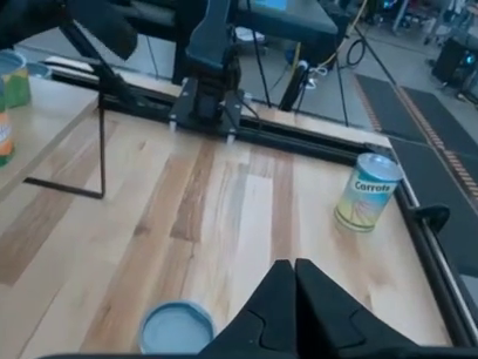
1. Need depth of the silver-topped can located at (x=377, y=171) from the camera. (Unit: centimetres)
Around 53.8 centimetres.
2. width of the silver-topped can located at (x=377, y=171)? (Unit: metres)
Something like 0.062 metres.
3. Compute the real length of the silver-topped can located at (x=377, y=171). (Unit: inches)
It measures roughly 4.6 inches.
